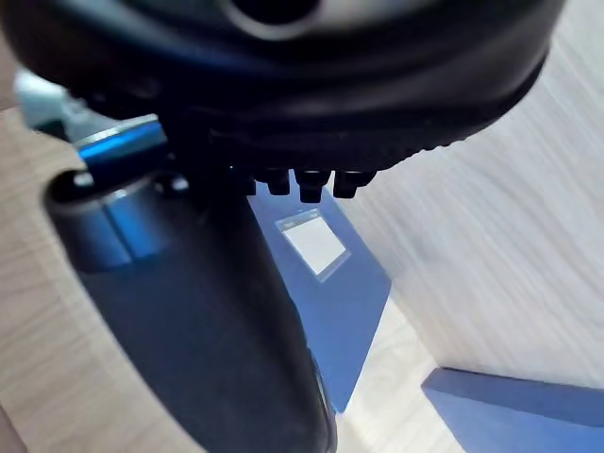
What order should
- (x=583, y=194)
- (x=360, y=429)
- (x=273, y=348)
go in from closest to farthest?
(x=273, y=348) < (x=583, y=194) < (x=360, y=429)

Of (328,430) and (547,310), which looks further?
(547,310)

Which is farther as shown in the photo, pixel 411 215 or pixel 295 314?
pixel 411 215

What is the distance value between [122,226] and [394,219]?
1.080 ft

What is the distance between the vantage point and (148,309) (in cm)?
5.5

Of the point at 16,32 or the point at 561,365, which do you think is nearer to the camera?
the point at 16,32

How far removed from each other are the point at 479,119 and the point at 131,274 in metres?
0.074

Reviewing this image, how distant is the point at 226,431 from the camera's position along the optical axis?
0.240ft

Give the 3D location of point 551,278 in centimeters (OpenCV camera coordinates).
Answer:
(19.3, 3.9, 22.5)

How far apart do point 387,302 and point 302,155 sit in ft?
1.167

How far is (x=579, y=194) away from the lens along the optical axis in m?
0.178

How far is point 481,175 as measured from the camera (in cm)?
22.6

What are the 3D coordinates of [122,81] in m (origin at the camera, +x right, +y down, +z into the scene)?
(-0.029, -0.023, 0.044)

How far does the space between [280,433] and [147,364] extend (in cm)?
4.4

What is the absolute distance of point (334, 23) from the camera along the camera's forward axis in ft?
0.129

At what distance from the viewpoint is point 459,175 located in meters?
0.242

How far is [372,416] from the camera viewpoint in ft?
1.053

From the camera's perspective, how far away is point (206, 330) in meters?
0.062

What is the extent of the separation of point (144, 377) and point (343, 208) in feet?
1.226

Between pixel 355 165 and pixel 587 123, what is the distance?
17.3 cm

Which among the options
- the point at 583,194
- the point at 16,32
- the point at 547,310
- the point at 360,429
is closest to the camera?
the point at 16,32

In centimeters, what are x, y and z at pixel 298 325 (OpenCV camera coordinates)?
(-0.3, 2.8, 8.4)

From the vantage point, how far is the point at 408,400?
344 mm
